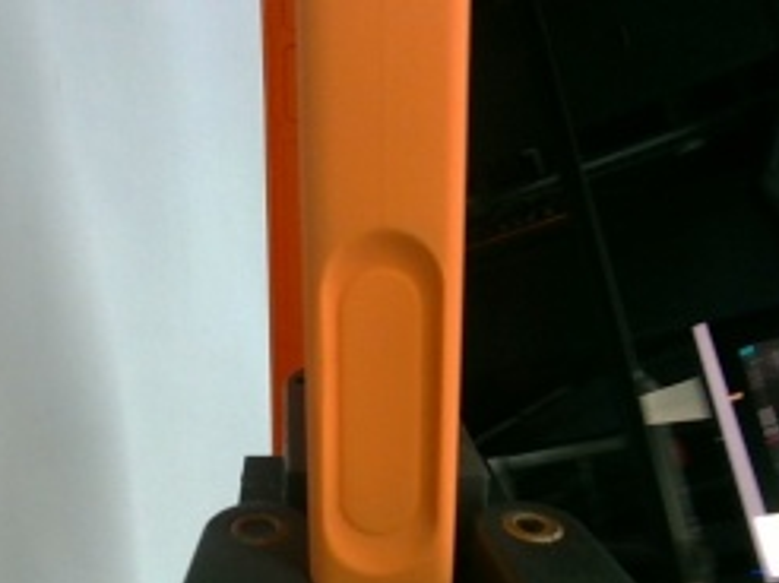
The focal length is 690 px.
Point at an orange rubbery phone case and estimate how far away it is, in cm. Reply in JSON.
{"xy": [381, 52], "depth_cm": 5.1}
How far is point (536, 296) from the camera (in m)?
1.795
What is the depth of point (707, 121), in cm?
176.1
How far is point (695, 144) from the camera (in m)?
1.804
